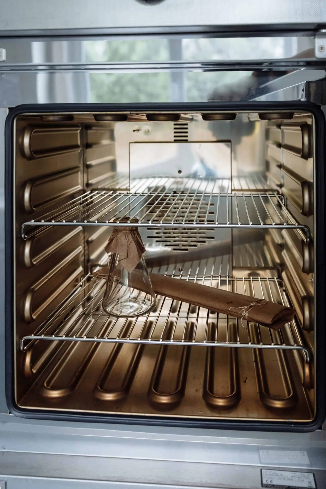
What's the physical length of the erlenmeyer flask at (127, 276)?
~5.6 inches
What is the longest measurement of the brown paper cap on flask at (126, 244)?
~3.3 inches
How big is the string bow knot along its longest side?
~2.3 inches
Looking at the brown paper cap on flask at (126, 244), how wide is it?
~2.3 inches
